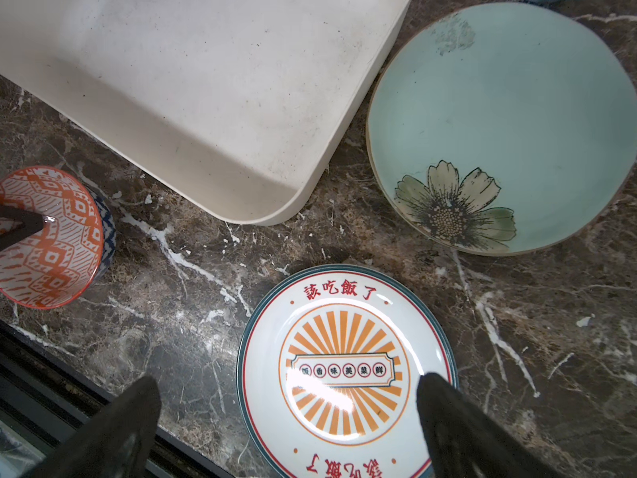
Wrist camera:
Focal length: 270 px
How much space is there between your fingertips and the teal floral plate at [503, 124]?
26.9 centimeters.

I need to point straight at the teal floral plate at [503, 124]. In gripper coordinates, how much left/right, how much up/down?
Right by 18.7 centimeters, up by 6.6 centimeters.

